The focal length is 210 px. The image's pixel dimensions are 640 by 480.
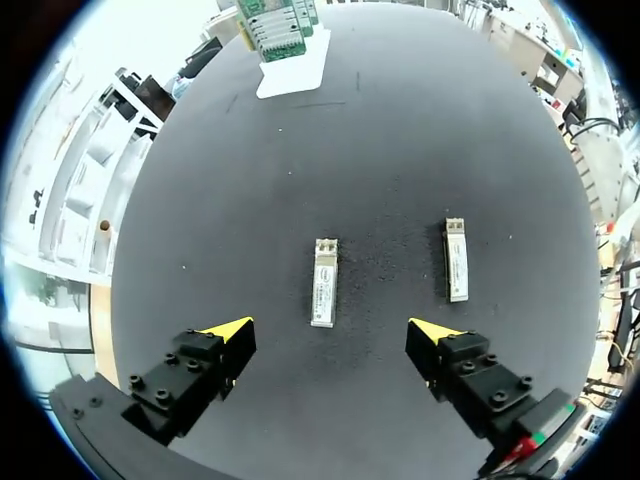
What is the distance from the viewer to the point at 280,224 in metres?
0.156

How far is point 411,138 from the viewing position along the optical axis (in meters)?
0.158

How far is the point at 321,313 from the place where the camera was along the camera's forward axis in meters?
0.129

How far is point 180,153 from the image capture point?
0.207m

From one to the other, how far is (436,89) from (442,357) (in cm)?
26.0

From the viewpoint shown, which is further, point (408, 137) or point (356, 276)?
point (408, 137)

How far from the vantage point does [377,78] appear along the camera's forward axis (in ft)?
0.608

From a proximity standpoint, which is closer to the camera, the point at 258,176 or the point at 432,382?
the point at 432,382

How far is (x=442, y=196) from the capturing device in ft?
0.464

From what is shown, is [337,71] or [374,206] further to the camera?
[337,71]

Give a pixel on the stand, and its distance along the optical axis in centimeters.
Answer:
[292,73], 20.4 centimeters

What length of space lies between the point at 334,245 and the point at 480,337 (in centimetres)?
10.2

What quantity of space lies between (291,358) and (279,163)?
6.18 inches

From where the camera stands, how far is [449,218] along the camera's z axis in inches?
5.38

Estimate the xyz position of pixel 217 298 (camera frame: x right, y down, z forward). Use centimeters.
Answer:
(-9.1, 4.4, 15.0)

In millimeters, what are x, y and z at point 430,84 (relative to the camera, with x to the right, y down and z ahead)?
(119, -190, 174)

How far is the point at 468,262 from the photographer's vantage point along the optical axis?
0.127m

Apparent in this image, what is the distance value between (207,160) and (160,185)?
87mm
